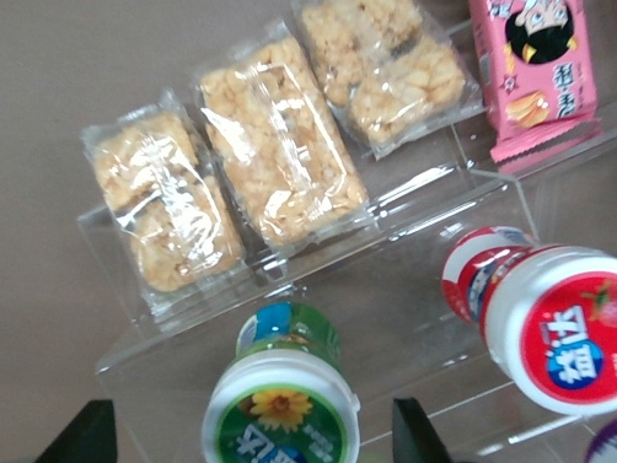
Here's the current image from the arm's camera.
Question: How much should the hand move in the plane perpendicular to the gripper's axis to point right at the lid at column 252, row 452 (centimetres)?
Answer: Slide 0.2 cm to the left and 2.0 cm down.

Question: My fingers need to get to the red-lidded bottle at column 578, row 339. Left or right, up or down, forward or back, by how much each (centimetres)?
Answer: I'd say 10.3 cm to the right, 2.2 cm up and 0.0 cm forward.

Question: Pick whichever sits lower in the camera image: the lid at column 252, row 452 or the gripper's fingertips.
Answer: In the camera image, the lid at column 252, row 452 appears lower than the gripper's fingertips.

